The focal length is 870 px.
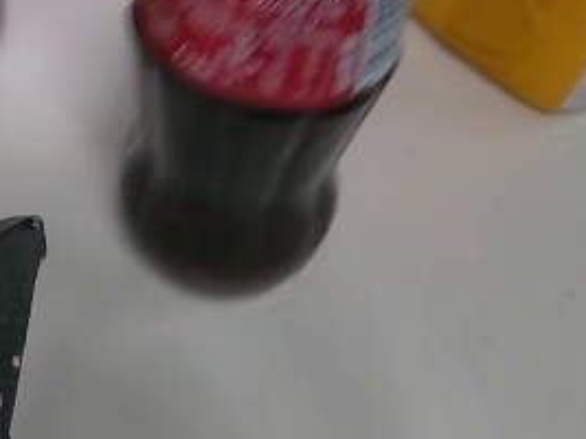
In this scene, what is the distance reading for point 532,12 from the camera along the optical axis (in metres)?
0.256

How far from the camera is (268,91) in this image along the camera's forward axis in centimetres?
15.9

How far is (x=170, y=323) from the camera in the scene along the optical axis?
0.216 meters

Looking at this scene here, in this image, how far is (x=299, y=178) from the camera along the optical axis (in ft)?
0.619

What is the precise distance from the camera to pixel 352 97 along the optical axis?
0.543 feet

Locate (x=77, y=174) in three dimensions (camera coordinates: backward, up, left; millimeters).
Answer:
(-235, 13, 59)

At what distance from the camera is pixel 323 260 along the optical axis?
0.234 metres

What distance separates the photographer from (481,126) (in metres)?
0.275

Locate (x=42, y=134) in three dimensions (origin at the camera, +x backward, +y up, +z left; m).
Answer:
(-0.240, 0.024, 0.071)

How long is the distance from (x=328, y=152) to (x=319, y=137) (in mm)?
10

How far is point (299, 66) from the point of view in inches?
6.10

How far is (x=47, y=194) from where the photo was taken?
230 mm

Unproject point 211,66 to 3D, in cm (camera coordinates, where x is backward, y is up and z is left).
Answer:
(-15.7, 2.8, 1.5)

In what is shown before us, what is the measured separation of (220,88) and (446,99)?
13.5 centimetres
